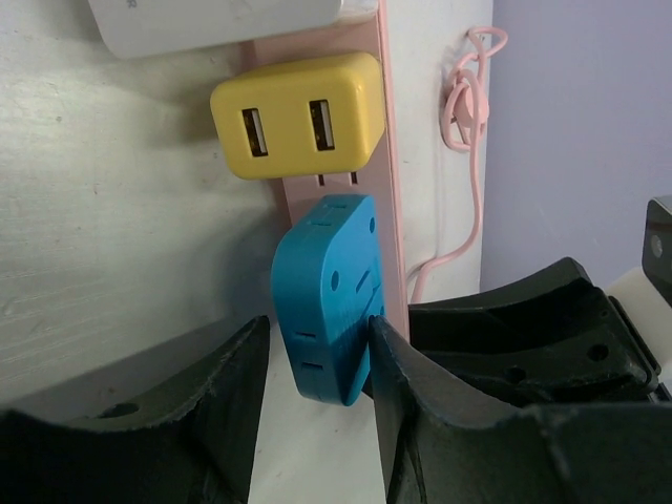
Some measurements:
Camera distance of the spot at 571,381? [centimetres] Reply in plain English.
Approximately 15.8 cm.
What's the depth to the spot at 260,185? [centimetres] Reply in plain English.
15.8 cm, roughly.
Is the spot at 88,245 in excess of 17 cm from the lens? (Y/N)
N.
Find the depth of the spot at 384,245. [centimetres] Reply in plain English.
16.4 cm from the camera.
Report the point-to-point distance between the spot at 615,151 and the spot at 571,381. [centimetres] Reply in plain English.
Estimated: 61.2 cm.
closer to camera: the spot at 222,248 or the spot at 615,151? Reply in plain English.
That would be the spot at 222,248.
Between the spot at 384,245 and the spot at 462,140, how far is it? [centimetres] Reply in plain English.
Just about 32.8 cm.
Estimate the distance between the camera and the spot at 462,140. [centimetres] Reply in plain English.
Roughly 44.7 cm from the viewpoint.
